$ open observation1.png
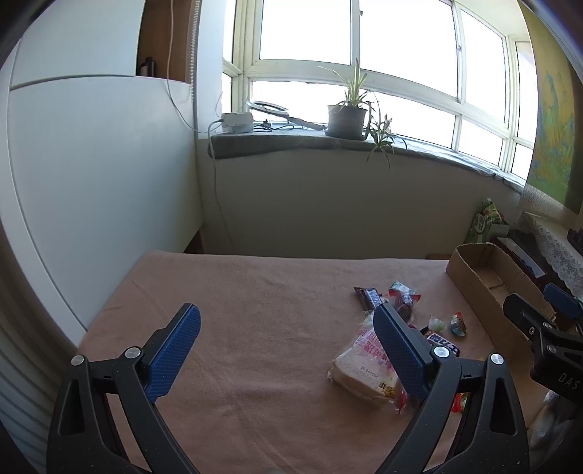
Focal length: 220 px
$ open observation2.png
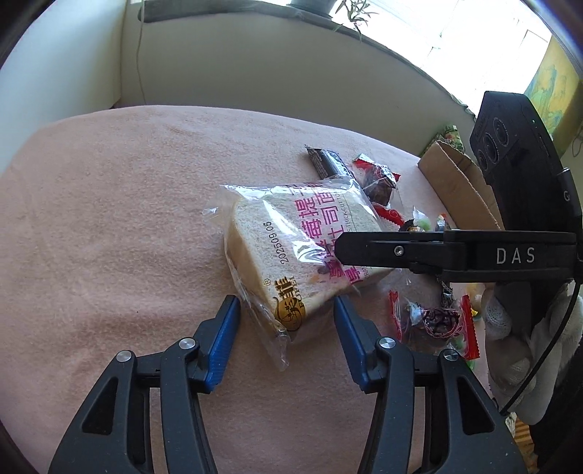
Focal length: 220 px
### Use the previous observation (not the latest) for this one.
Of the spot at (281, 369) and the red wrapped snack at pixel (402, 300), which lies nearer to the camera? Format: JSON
{"result": "spot at (281, 369)"}

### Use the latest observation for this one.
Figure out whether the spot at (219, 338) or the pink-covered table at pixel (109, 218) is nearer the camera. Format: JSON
{"result": "spot at (219, 338)"}

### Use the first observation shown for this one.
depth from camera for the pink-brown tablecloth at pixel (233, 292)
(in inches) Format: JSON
{"result_in": 14}

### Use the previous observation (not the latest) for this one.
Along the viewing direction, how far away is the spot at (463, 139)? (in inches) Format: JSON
{"result_in": 49}

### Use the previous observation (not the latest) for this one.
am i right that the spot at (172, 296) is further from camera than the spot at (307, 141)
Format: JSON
{"result": false}

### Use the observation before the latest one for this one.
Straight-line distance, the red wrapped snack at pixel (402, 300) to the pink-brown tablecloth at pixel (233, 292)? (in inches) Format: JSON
{"result_in": 10}

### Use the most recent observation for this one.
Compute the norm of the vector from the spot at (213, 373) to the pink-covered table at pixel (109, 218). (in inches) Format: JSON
{"result_in": 5}

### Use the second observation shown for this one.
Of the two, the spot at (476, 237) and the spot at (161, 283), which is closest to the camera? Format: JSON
{"result": "spot at (476, 237)"}

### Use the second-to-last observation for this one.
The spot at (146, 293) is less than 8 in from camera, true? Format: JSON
{"result": false}

